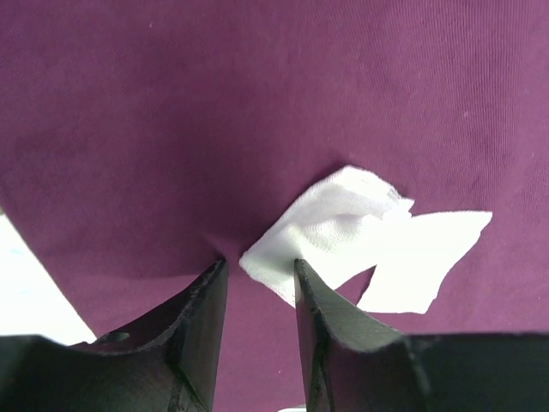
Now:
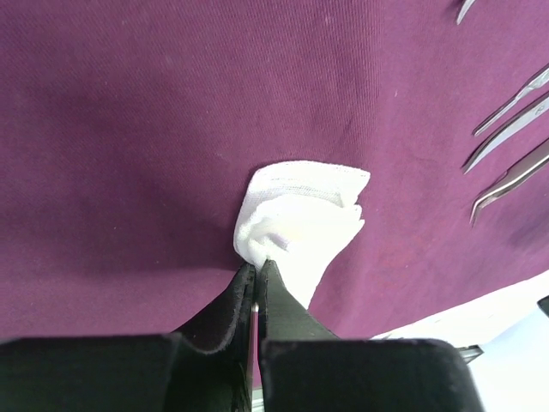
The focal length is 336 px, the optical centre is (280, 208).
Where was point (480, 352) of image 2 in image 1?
out of view
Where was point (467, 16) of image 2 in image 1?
out of view
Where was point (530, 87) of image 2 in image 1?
out of view
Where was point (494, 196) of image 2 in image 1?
out of view
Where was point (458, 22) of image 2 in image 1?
out of view
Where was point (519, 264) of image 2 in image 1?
out of view
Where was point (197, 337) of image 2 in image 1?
on the gripper
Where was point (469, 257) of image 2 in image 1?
out of view
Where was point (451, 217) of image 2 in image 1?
out of view
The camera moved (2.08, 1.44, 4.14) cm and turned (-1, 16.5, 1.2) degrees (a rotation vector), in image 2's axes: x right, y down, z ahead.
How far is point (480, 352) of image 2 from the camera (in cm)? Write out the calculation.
In image 1: out of view, so can't triangulate
Depth by eye ≈ 73.3 cm
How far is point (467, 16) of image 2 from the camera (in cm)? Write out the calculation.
In image 1: out of view, so can't triangulate
Depth by eye ≈ 11.0 cm
